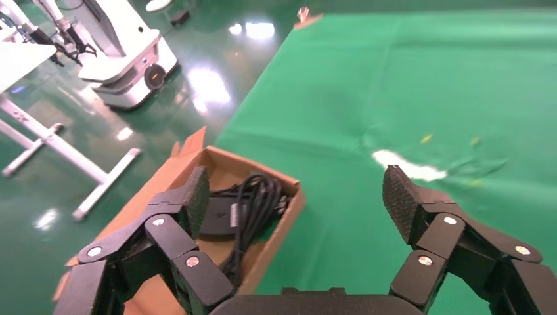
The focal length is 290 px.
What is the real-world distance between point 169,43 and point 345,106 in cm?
260.2

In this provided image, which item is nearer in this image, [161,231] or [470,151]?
[161,231]

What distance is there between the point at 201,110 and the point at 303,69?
4.713 ft

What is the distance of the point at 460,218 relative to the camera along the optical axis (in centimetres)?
11.0

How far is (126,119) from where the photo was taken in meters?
2.043

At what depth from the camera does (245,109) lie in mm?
558

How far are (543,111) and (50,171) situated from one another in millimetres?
2411

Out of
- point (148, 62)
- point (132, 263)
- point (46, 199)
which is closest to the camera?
point (132, 263)

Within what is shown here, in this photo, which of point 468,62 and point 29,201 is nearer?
point 468,62

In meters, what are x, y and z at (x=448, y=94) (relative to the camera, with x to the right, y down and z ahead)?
(0.267, -0.105, 0.450)

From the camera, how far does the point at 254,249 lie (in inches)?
15.00

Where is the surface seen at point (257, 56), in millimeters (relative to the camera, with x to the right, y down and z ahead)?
(-167, -785, 2134)

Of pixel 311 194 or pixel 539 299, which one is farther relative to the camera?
pixel 311 194

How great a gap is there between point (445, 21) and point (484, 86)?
202 millimetres

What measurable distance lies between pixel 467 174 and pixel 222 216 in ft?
1.083

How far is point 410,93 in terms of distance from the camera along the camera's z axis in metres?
0.472

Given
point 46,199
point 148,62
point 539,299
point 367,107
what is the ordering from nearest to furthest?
point 539,299 < point 367,107 < point 46,199 < point 148,62

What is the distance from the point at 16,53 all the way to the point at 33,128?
32.2cm

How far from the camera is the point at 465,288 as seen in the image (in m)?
0.294

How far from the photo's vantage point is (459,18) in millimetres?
556

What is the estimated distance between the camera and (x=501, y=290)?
0.093 metres

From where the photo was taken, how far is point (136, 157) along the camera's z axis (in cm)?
176.5

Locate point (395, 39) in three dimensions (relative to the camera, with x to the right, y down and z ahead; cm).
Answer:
(23.2, -24.4, 57.0)
